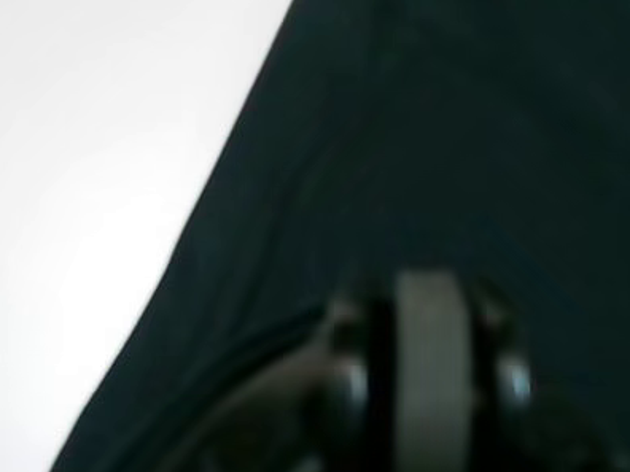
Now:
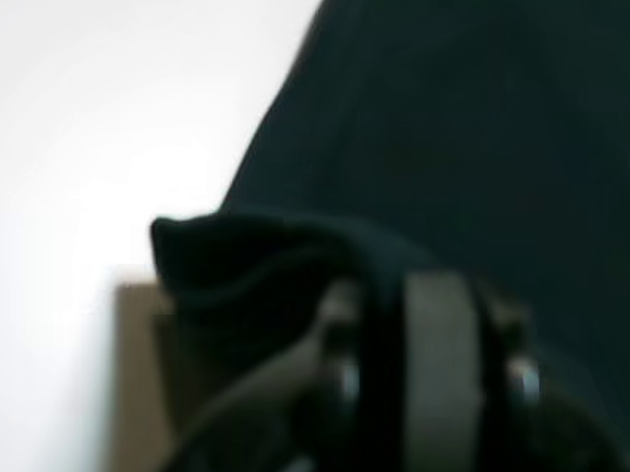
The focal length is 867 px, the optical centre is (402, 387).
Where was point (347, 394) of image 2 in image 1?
on the gripper
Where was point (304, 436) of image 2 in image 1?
on the gripper
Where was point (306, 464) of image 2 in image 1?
on the gripper
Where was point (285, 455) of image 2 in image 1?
on the gripper
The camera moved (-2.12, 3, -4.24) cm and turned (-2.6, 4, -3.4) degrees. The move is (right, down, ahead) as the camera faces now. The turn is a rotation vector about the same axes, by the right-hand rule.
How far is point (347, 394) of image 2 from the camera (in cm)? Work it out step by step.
In image 1: it moves with the camera, so can't triangulate
Estimated depth: about 10.0 cm
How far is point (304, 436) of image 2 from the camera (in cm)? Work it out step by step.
In image 1: it moves with the camera, so can't triangulate
Estimated depth: about 9.3 cm
